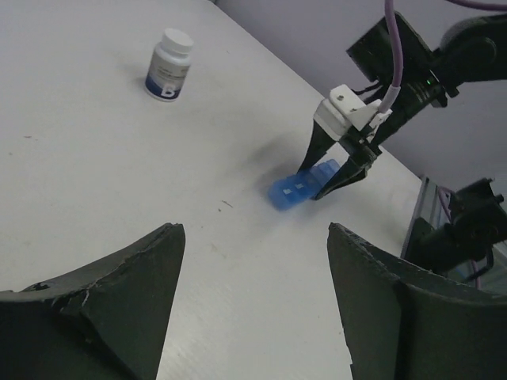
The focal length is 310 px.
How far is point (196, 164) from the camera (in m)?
0.396
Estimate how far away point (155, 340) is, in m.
0.111
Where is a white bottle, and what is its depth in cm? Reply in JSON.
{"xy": [169, 65], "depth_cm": 40.3}
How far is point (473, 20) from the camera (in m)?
0.330
